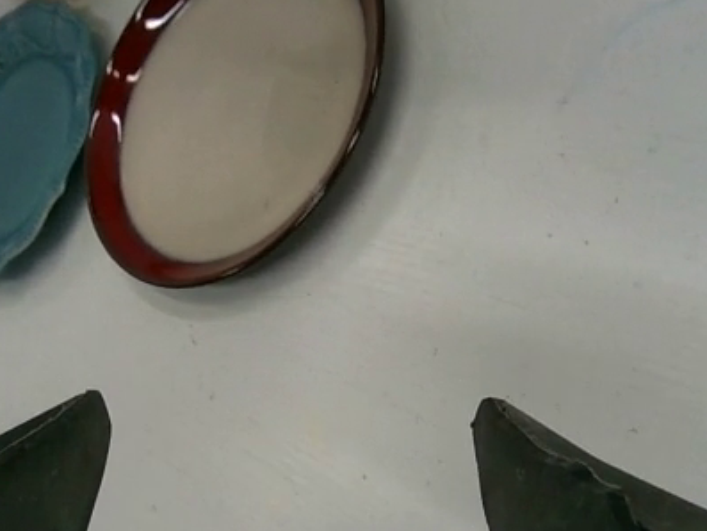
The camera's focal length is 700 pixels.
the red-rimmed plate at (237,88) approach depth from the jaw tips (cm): 25.7
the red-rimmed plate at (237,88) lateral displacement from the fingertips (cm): left: 3.9
